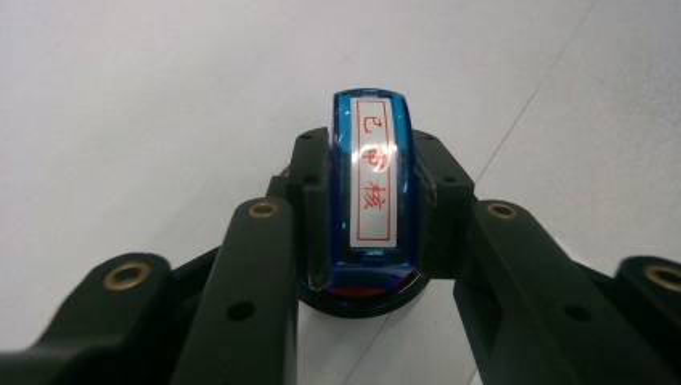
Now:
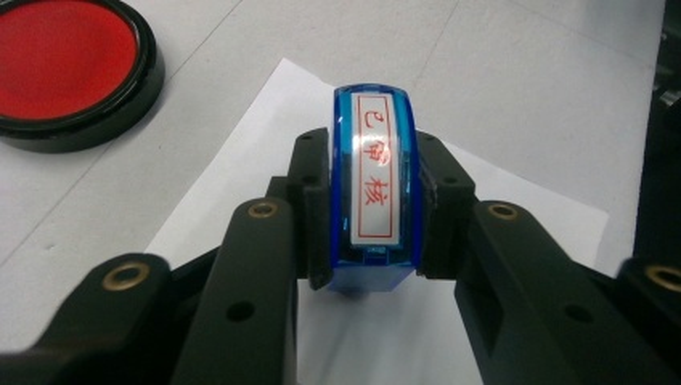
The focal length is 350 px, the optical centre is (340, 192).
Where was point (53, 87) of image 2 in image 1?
hidden
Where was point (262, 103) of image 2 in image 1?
hidden
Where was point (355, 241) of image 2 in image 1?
moved
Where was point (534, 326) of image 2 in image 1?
on the gripper
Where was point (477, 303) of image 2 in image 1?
on the gripper
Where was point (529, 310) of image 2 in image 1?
on the gripper
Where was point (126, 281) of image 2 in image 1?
on the gripper
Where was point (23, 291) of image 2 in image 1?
out of view
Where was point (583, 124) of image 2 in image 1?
out of view
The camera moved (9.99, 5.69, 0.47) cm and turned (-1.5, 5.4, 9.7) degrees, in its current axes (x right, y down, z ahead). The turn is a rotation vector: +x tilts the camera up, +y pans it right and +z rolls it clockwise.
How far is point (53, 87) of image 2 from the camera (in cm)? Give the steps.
In image 1: hidden, so can't triangulate
Estimated depth ≈ 12.3 cm
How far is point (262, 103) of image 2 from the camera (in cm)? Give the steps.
In image 1: hidden, so can't triangulate
Estimated depth ≈ 14.3 cm
